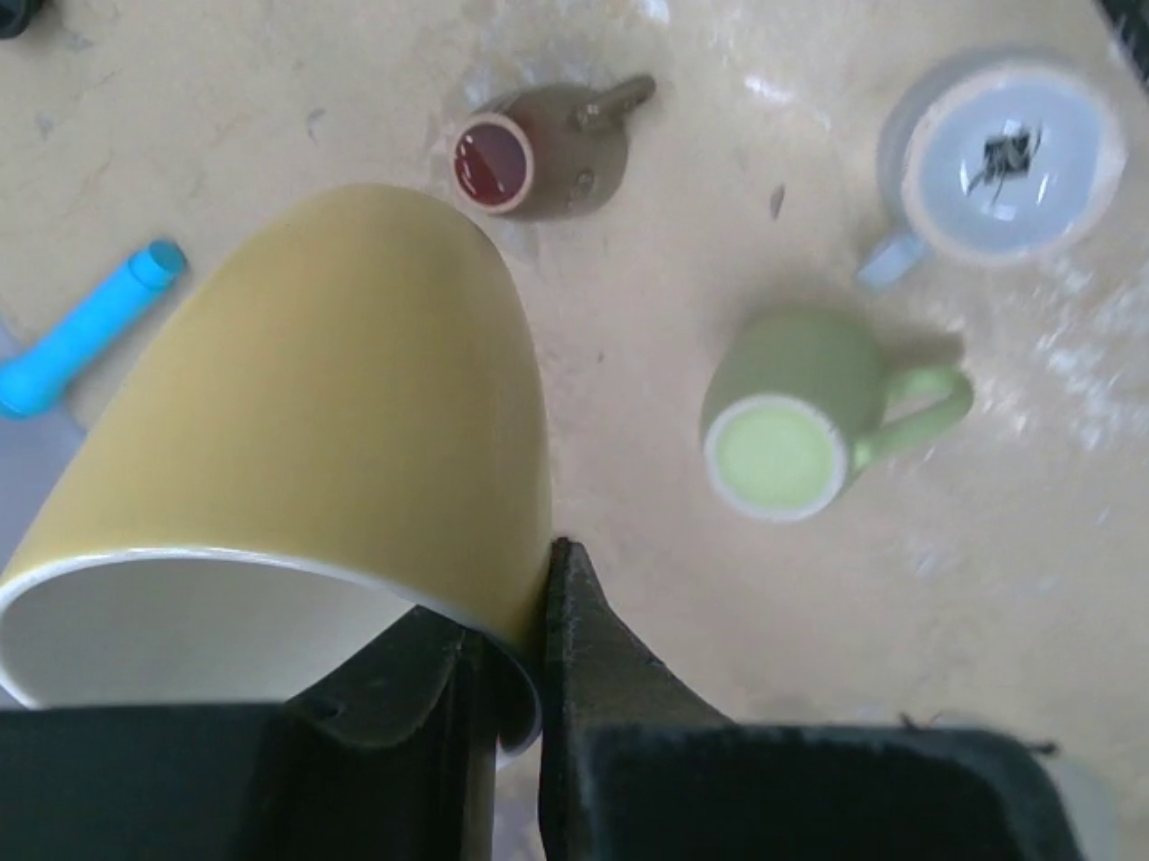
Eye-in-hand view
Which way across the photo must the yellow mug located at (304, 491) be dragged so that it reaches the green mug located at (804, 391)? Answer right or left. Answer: right
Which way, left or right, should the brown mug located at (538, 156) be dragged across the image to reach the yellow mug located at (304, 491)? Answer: left
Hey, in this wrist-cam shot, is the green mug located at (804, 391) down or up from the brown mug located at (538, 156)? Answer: down
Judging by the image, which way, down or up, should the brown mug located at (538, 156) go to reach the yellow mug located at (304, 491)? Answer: down
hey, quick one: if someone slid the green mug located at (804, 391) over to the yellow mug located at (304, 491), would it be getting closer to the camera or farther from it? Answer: closer
